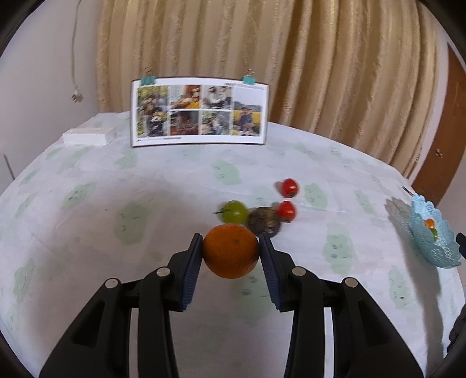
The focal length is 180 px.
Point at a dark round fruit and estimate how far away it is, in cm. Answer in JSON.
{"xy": [264, 219], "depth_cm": 19.3}
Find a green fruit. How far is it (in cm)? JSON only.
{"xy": [235, 213], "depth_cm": 19.8}
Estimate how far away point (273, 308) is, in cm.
13.5
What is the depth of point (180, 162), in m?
0.30
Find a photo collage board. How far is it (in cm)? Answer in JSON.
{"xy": [172, 110], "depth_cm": 32.1}
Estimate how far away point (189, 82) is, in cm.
30.5
